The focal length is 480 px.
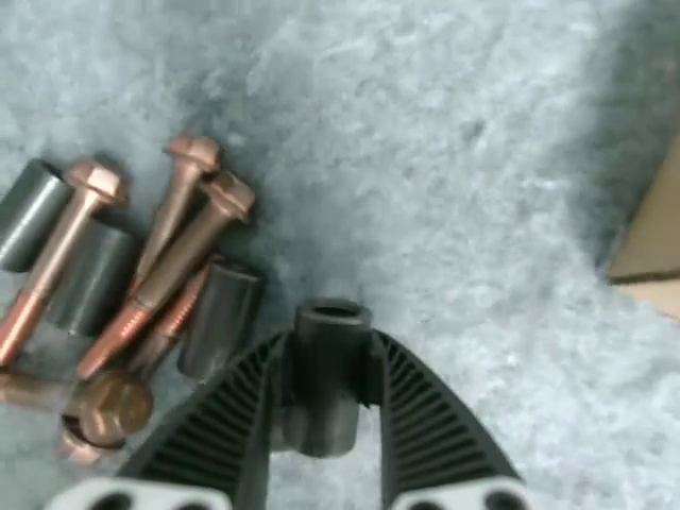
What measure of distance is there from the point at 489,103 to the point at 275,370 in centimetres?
10.1

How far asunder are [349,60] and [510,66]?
0.050 meters

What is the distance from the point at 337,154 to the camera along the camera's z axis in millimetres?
148

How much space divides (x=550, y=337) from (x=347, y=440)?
0.214 feet

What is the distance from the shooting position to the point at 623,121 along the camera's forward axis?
14.3cm

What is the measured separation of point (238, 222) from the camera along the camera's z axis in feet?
0.489

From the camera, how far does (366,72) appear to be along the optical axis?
0.150 meters

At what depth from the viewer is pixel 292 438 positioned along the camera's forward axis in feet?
0.398

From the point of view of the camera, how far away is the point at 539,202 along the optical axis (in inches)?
5.62

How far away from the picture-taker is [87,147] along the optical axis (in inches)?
6.14

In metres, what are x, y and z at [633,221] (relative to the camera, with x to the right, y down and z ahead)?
(0.082, -0.010, 0.140)

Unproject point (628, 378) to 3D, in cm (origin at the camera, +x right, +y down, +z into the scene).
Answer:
(7.8, 3.5, 13.7)

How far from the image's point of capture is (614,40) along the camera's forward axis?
145mm

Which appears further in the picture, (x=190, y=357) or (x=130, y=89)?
(x=130, y=89)

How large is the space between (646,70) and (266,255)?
128 millimetres

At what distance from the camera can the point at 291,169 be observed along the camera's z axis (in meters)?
0.149

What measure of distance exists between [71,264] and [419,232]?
10.3 centimetres

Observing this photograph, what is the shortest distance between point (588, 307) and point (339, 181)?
8.2 cm

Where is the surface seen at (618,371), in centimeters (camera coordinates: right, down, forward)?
(7.6, 3.3, 13.7)
